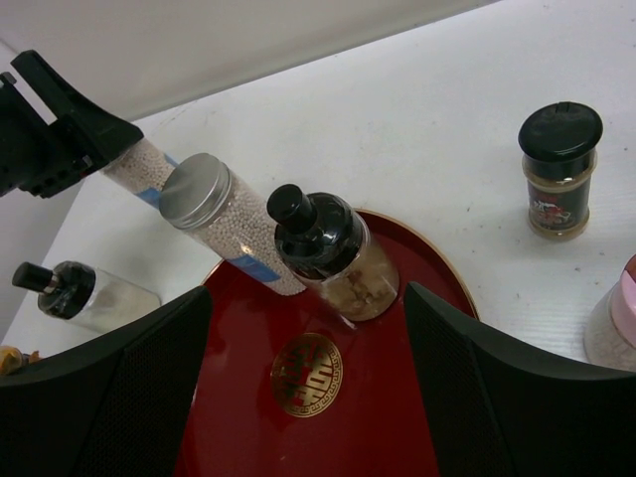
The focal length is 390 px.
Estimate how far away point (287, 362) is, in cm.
34.8
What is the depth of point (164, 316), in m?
0.110
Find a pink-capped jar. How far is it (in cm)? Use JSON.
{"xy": [610, 332], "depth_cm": 19.7}
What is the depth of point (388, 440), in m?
0.280
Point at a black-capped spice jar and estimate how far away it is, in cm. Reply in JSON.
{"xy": [559, 138], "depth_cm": 21.6}
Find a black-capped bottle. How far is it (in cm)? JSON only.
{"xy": [325, 242], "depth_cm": 24.8}
